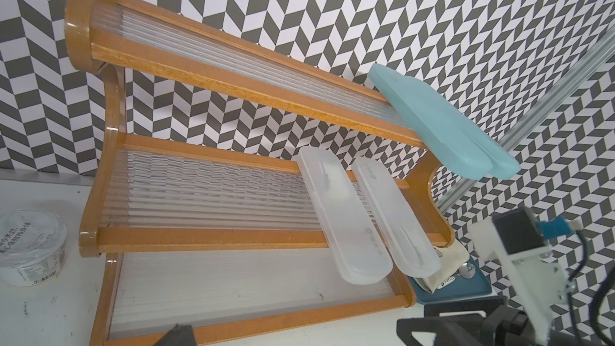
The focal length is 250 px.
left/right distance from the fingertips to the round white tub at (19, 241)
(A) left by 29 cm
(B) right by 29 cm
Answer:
A
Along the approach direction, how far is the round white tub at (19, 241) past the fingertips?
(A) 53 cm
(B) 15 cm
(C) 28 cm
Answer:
B
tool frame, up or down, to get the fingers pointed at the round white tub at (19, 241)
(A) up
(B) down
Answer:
B
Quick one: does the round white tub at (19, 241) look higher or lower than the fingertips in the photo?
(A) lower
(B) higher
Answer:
B
